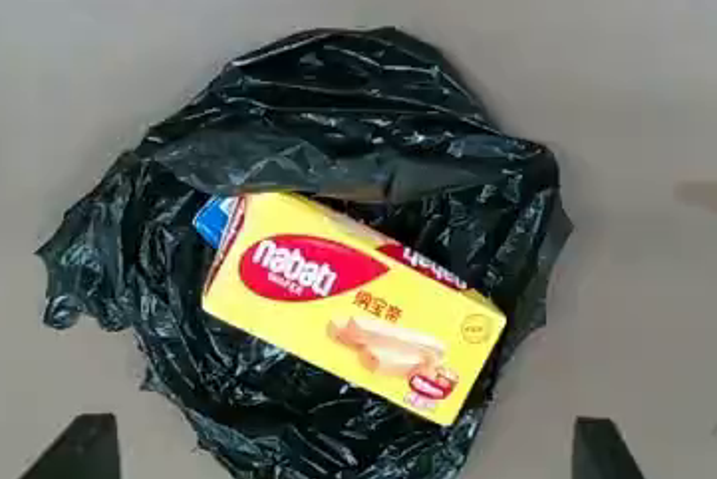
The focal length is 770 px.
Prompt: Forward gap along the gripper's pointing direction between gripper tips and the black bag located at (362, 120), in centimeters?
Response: About 42.0 cm

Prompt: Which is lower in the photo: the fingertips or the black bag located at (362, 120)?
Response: The fingertips

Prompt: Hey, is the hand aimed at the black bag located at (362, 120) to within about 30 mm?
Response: No

